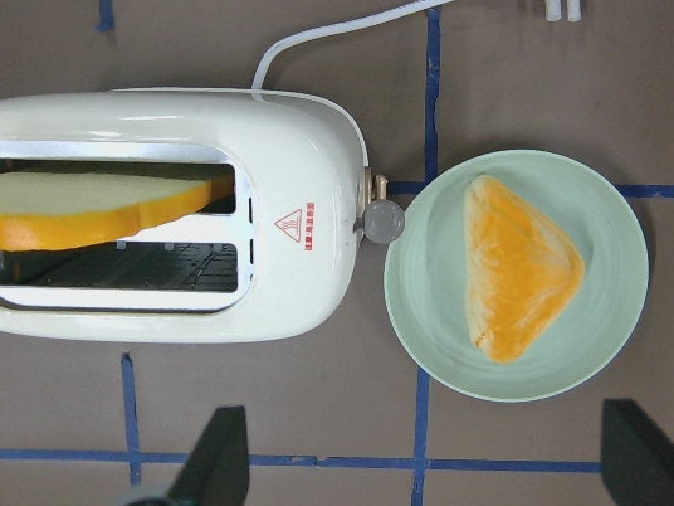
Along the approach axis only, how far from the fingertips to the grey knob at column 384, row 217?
Close to 15.9 cm.
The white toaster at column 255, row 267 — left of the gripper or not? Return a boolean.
true
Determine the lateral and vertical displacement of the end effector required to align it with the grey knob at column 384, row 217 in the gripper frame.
Go 0.9 cm to the left and 3.3 cm up.
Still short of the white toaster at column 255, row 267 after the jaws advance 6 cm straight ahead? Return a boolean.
true
